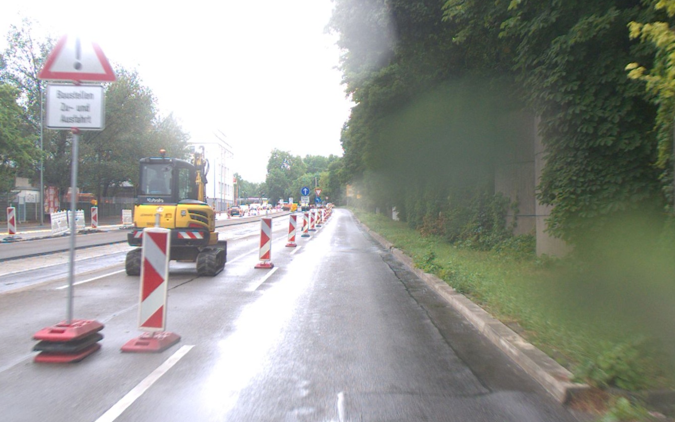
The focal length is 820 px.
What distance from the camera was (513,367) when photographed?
7872 mm

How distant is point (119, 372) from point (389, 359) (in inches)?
105

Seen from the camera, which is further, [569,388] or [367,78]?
[367,78]

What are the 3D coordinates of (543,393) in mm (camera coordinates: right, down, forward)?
(1794, 1514, 7092)

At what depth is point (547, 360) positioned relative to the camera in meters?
7.50

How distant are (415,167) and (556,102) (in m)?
31.1

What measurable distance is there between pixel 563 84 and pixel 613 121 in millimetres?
1213

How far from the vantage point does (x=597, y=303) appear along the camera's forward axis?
418 inches

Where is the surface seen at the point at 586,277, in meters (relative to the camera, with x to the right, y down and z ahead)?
(4.36, 1.11, 14.20)

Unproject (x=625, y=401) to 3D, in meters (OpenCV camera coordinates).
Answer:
(2.10, 1.33, 5.92)

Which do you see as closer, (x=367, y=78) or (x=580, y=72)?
(x=580, y=72)

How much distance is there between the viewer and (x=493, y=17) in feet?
62.3

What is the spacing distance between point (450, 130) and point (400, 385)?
3200 cm

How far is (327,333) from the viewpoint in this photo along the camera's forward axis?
403 inches

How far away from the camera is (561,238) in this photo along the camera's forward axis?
1967cm

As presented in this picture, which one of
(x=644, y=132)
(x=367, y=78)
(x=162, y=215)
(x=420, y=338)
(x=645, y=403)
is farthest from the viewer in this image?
(x=367, y=78)

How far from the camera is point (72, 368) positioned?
7982 mm

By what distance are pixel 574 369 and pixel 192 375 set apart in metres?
3.43

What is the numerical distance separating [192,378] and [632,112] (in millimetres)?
11457

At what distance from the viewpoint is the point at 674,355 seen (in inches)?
273

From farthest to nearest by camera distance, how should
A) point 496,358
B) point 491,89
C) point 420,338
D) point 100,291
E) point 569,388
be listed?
point 491,89 > point 100,291 > point 420,338 > point 496,358 > point 569,388

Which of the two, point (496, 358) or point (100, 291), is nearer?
point (496, 358)

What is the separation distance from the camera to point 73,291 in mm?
14768
